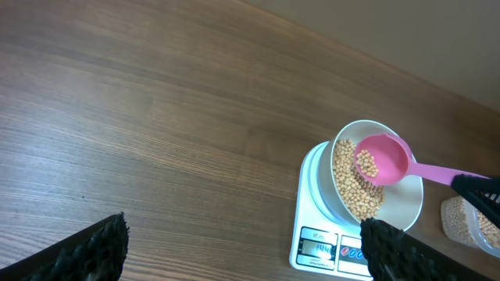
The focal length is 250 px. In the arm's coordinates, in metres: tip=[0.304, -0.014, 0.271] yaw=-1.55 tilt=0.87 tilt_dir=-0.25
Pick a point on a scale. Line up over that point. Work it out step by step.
Scale: pixel (325, 253)
Going straight down, the gripper lands at: (186, 236)
Gap right in the image ≈ 0.209 m
Gap up in the image ≈ -0.022 m
Image right, in the arm's axes = (cos(yaw), sin(yaw)) = (cos(-1.55), sin(-1.55)) = (0.021, -1.000)
Image up, in the arm's axes = (-sin(yaw), cos(yaw)) = (1.000, 0.021)
Move = gap right × image right + gap up × image up = 0.209 × (0.021, -1.000) + (-0.022) × (1.000, 0.021) = (-0.018, -0.209) m
New position = tip + move = (0.304, -0.014) + (-0.018, -0.209) = (0.286, -0.223) m
Length of the move = √((-0.018)² + (-0.209)²) = 0.210 m
Lined up before the move (within 0.02 m)? 0.210 ≥ 0.02, so no
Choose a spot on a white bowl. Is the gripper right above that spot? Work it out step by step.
White bowl: pixel (401, 207)
Going straight down, the gripper lands at: (186, 236)
Gap right in the image ≈ 0.315 m
Gap up in the image ≈ 0.045 m
Image right, in the arm's axes = (cos(yaw), sin(yaw)) = (cos(-1.55), sin(-1.55)) = (0.021, -1.000)
Image up, in the arm's axes = (-sin(yaw), cos(yaw)) = (1.000, 0.021)
Move = gap right × image right + gap up × image up = 0.315 × (0.021, -1.000) + 0.045 × (1.000, 0.021) = (0.052, -0.314) m
New position = tip + move = (0.304, -0.014) + (0.052, -0.314) = (0.356, -0.328) m
Length of the move = √(0.052² + (-0.314)²) = 0.318 m
Lined up (within 0.02 m)? 0.318 ≥ 0.02, so no
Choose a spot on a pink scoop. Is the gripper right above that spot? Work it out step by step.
Pink scoop: pixel (386, 145)
Going straight down, the gripper lands at: (186, 236)
Gap right in the image ≈ 0.260 m
Gap up in the image ≈ 0.125 m
Image right, in the arm's axes = (cos(yaw), sin(yaw)) = (cos(-1.55), sin(-1.55)) = (0.021, -1.000)
Image up, in the arm's axes = (-sin(yaw), cos(yaw)) = (1.000, 0.021)
Move = gap right × image right + gap up × image up = 0.260 × (0.021, -1.000) + 0.125 × (1.000, 0.021) = (0.130, -0.257) m
New position = tip + move = (0.304, -0.014) + (0.130, -0.257) = (0.434, -0.271) m
Length of the move = √(0.130² + (-0.257)²) = 0.288 m
Lined up (within 0.02 m)? 0.288 ≥ 0.02, so no
